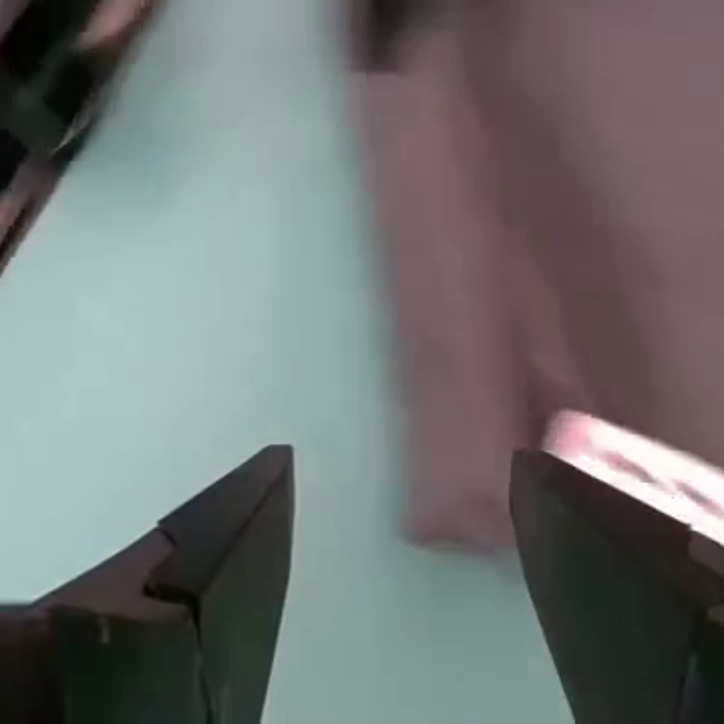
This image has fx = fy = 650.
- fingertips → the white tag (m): 0.115
